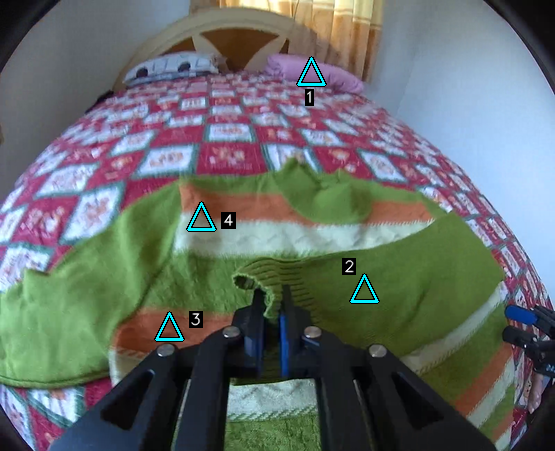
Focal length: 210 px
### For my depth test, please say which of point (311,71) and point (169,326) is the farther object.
point (311,71)

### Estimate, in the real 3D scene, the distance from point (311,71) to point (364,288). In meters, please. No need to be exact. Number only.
1.23

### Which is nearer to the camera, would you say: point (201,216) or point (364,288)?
point (364,288)

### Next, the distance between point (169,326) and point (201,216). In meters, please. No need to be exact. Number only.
0.11

